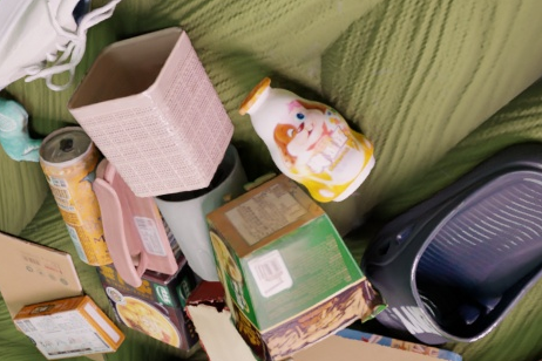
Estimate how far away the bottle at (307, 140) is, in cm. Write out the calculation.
Edge pixels: (250, 92), (362, 183)
Actual span ≈ 11.3 cm
Apparent span = √((362 − 250)² + (183 − 92)²) = 144 px
Focal length ≈ 1080 px
Depth = focal length × actual span / apparent span = 1080 × 11.3 / 144 = 84.8 cm
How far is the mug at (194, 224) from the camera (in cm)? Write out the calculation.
Edge pixels: (167, 227), (245, 172)
Actual span ≈ 8.7 cm
Apparent span = √((245 − 167)² + (227 − 172)²) = 95 px
Depth = focal length × actual span / apparent span = 1080 × 8.7 / 95 = 98.9 cm
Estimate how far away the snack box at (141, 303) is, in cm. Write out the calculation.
Edge pixels: (99, 281), (197, 281)
Actual span ≈ 10.4 cm
Apparent span = 197 − 99 = 98 px
Depth = focal length × actual span / apparent span = 1080 × 10.4 / 98 = 114.6 cm
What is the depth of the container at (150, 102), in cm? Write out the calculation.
Edge pixels: (114, 42), (192, 191)
Actual span ≈ 14.0 cm
Apparent span = √((192 − 114)² + (191 − 42)²) = 168 px
Depth = focal length × actual span / apparent span = 1080 × 14.0 / 168 = 90.0 cm
